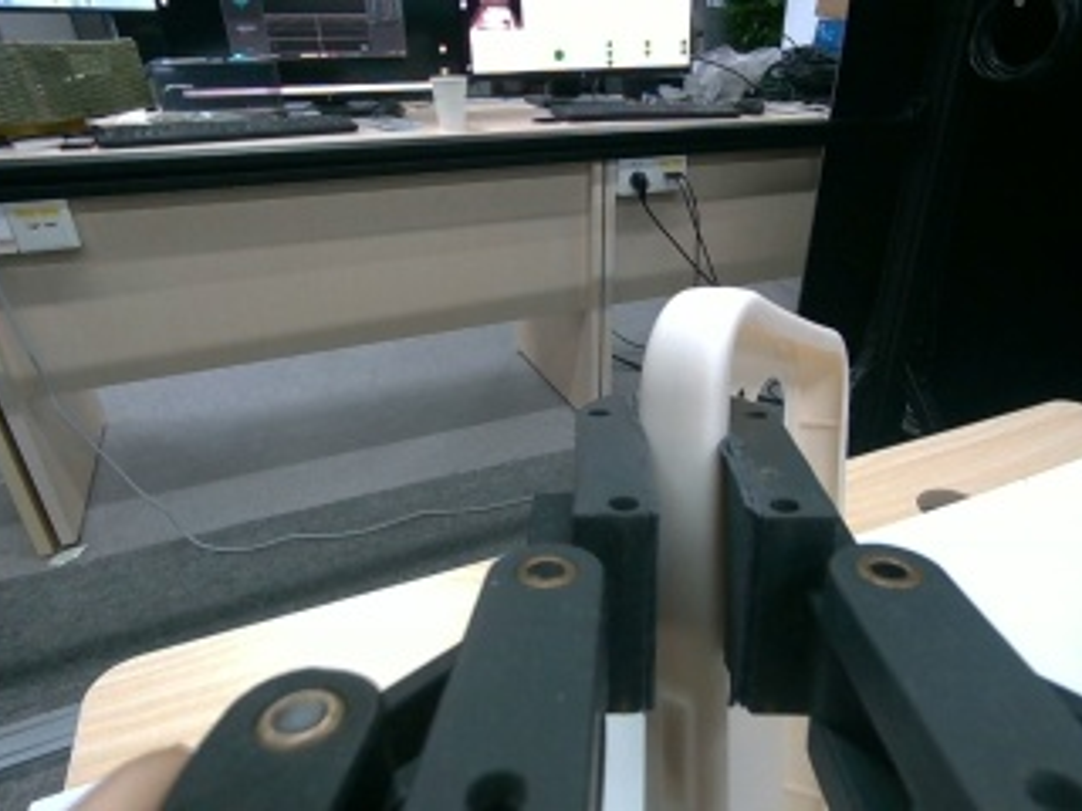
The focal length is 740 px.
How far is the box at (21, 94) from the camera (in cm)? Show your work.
Real size ≈ 12.6 cm
Edge pixels: (20, 47), (22, 128)
Apparent size = √((22 - 20)² + (128 - 47)²) = 81 px
Depth = focal length · real size / apparent size = 740 · 12.6 / 81 = 115.1 cm
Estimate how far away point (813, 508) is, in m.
0.08
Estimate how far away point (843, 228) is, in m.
1.40
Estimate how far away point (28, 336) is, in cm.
122.9
